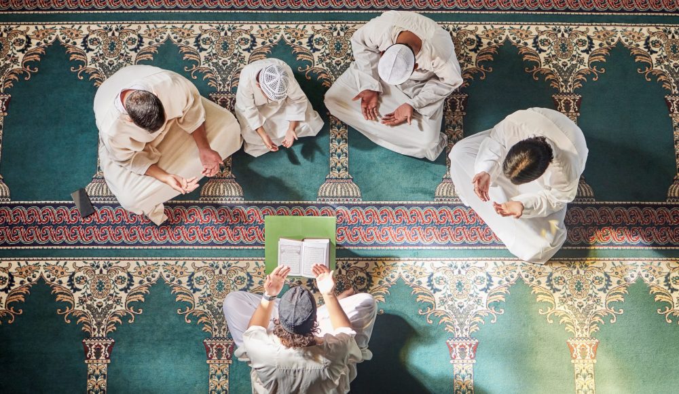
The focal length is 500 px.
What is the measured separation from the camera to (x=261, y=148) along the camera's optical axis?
10.1 feet

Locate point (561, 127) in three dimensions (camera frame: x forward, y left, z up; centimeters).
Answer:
(263, -118, 37)

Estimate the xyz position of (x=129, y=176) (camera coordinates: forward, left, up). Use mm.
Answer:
(2830, 1200, 114)

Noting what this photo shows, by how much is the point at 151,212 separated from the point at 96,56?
1106 mm

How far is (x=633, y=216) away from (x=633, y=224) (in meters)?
0.05

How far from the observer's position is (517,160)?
2404 millimetres

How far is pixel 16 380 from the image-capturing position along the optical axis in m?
3.02

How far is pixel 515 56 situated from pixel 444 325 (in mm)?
1787

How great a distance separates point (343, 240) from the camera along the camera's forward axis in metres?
3.11

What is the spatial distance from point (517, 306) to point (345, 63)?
1.88 meters

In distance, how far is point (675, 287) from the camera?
3.10 metres

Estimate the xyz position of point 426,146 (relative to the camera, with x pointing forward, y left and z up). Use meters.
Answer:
(3.02, -0.53, 0.31)

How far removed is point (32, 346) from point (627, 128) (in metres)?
3.98

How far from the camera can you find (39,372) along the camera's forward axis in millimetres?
3027

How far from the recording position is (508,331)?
306 cm

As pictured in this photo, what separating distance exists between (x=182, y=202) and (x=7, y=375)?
149cm

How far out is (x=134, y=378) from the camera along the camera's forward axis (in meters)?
3.02

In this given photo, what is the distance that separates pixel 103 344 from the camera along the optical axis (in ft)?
9.96
